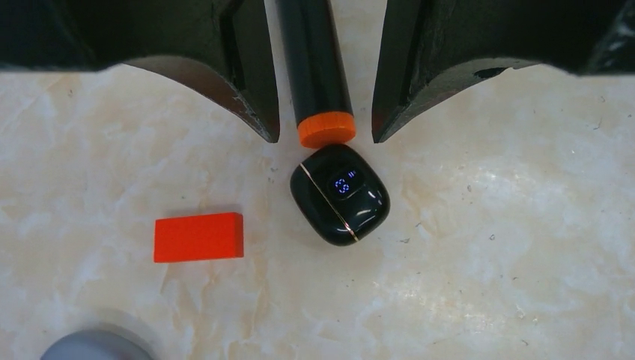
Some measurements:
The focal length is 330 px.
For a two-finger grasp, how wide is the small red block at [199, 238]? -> About 26 millimetres.
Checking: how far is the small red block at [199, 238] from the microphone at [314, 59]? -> About 121 millimetres.
